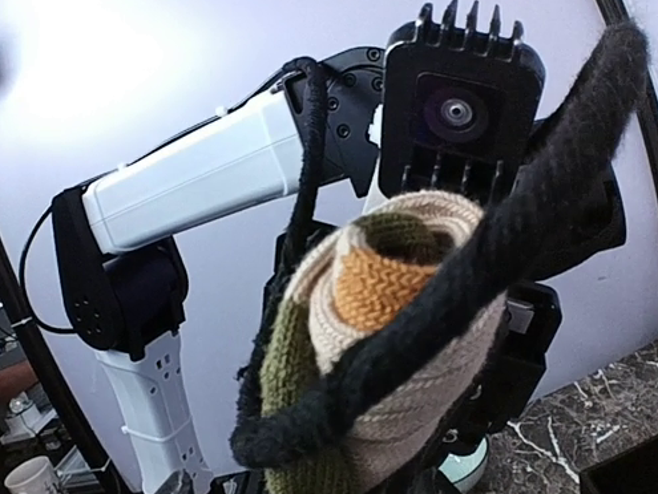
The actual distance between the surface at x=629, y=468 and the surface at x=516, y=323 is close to 332 millimeters.
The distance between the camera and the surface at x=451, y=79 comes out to 95 millimeters.
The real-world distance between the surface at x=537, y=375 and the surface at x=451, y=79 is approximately 107 millimeters.
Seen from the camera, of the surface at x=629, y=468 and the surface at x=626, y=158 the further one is the surface at x=626, y=158.
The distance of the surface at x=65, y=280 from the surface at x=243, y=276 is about 314 millimeters.
